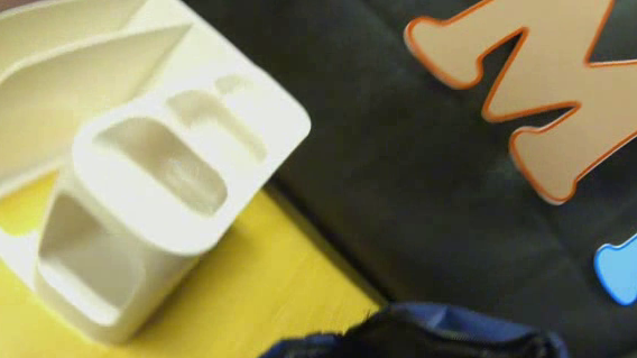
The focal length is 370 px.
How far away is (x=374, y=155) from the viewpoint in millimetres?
473

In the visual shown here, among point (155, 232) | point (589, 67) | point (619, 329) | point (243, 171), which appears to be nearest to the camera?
point (155, 232)

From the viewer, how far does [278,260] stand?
1.479 feet

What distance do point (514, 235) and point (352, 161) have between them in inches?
10.10

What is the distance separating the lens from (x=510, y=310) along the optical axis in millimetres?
475

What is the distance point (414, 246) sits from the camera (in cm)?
49.7

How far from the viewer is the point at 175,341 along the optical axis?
0.817 ft

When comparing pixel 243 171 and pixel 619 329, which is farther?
pixel 619 329

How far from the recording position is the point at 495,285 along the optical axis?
1.544 ft

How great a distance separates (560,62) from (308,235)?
0.451 m

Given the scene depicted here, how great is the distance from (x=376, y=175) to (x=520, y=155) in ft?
0.644

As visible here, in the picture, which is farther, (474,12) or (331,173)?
(331,173)

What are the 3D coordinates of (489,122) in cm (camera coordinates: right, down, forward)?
(20.9, -8.7, 41.0)

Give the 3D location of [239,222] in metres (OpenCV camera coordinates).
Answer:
(-0.103, 0.060, 0.451)

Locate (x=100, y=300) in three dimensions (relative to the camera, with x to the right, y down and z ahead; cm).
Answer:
(-14.7, 7.8, 18.9)

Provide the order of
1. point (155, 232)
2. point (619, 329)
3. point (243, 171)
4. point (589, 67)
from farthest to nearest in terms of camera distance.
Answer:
point (619, 329), point (589, 67), point (243, 171), point (155, 232)

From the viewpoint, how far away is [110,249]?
6.58 inches

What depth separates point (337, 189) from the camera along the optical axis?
507mm

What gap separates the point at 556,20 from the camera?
1.059 feet

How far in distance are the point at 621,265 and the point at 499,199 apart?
0.259 m

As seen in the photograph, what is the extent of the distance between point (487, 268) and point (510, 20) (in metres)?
0.393

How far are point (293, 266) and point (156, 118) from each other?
12.28 inches

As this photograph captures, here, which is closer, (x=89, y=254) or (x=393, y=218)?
(x=89, y=254)
